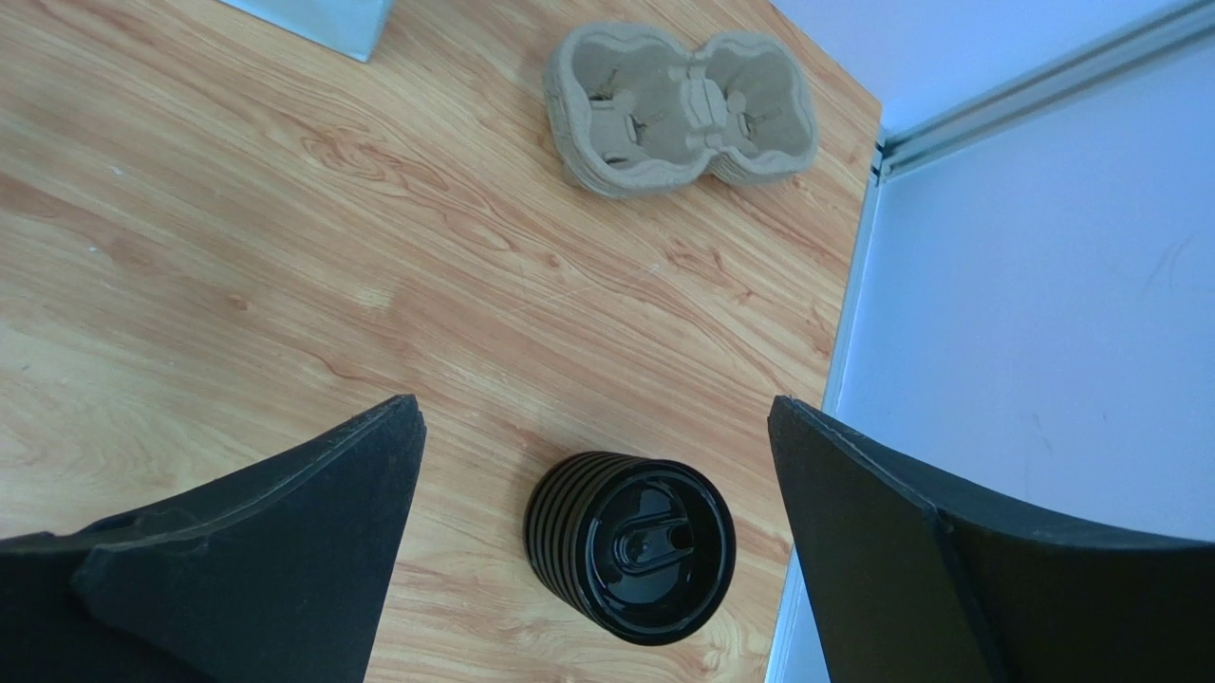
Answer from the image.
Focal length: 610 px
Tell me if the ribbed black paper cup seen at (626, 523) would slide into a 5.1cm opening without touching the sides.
No.
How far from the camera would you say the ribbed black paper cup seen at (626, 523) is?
31.7cm.
